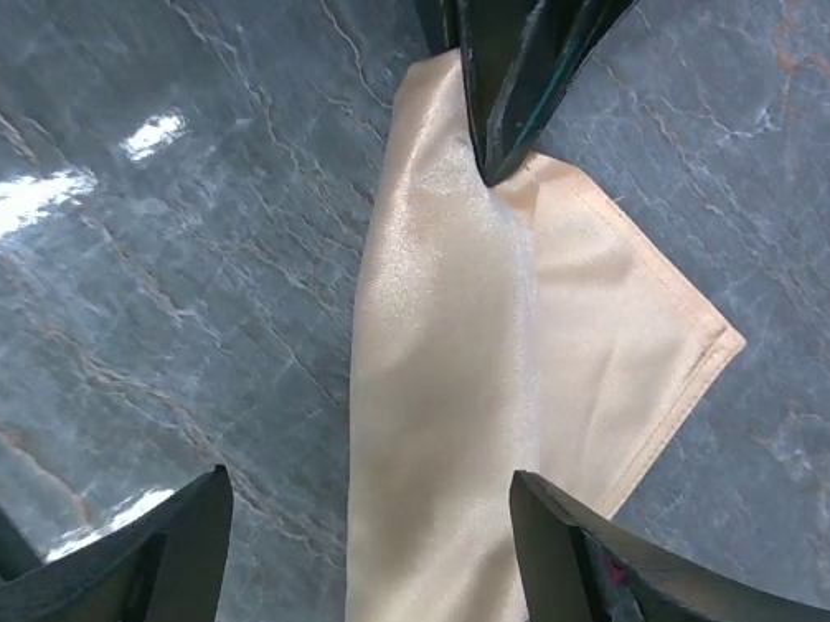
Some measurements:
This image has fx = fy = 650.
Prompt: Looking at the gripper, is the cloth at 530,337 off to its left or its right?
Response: Right

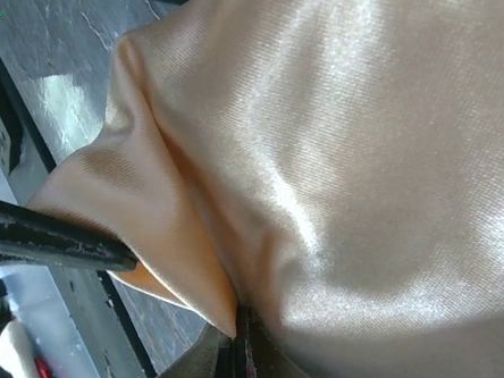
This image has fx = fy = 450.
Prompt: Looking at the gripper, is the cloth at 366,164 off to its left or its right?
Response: Right

